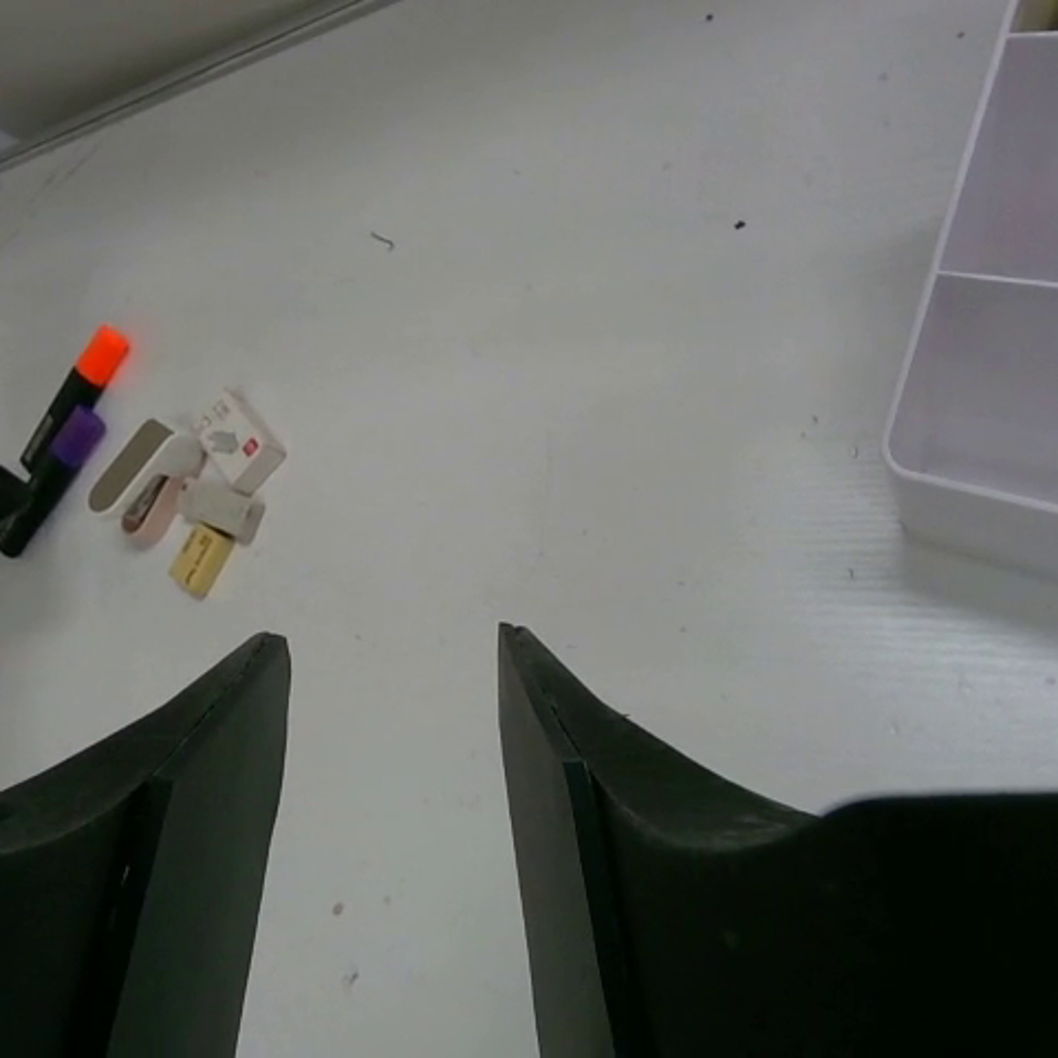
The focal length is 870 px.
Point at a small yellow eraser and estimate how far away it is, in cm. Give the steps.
Pixel: (206, 552)
Endpoints: (185, 588), (219, 531)
Size in the image = √((219 − 185)² + (588 − 531)²) = 66 px
Real size ≈ 3.4 cm
Distance = focal length × real size / size in the image = 870 × 3.4 / 66 = 44.8 cm
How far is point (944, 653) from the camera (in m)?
0.276
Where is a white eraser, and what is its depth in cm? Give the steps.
Pixel: (239, 441)
Endpoints: (215, 461), (263, 423)
Size in the image = √((263 − 215)² + (461 − 423)²) = 61 px
Real size ≈ 3.3 cm
Distance = focal length × real size / size in the image = 870 × 3.3 / 61 = 47.1 cm
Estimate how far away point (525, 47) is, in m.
0.441
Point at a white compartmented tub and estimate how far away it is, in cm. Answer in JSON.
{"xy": [1003, 439], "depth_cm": 27.2}
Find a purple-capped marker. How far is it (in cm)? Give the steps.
Pixel: (78, 439)
Endpoints: (0, 552), (94, 415)
Size in the image = √((94 − 0)² + (552 − 415)²) = 166 px
Real size ≈ 10.5 cm
Distance = focal length × real size / size in the image = 870 × 10.5 / 166 = 55.0 cm
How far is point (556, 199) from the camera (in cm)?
40.4
